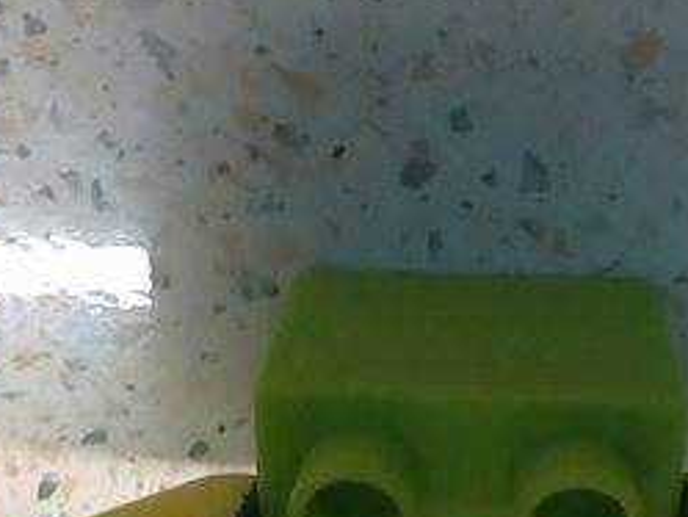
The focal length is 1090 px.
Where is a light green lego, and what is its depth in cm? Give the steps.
Location: (471, 407)
Opposite edges: (260, 498), (674, 511)
Size in pixels = sqrt((674 - 260)**2 + (511 - 498)**2) = 414 px
Physical size ~ 3.1 cm
Depth = focal length * physical size / size in pixels = 1090 * 3.1 / 414 = 8.2 cm
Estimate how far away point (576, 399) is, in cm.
7.8
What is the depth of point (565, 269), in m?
0.10
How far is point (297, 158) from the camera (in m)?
0.09
